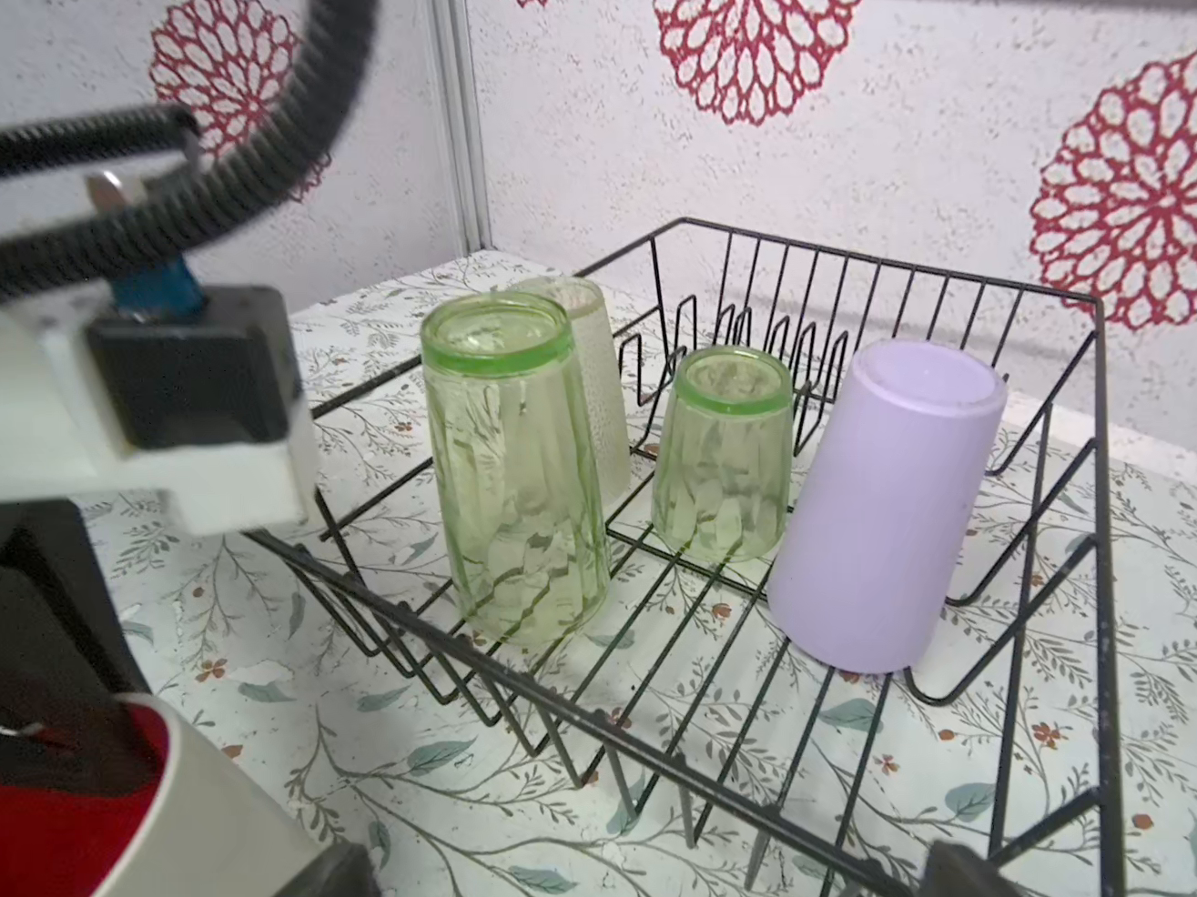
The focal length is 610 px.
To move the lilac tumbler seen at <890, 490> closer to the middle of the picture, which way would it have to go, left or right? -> Left.
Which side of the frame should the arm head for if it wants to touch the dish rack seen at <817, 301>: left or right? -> Right.
